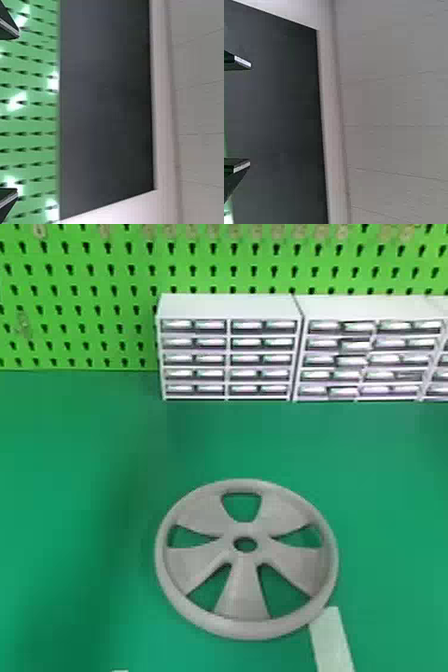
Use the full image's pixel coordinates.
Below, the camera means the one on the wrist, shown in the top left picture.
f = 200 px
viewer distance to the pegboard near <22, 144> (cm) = 64
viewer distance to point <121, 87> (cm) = 102
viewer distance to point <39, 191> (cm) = 65
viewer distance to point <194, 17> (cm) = 126
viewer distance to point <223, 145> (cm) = 109
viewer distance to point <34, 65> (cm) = 69
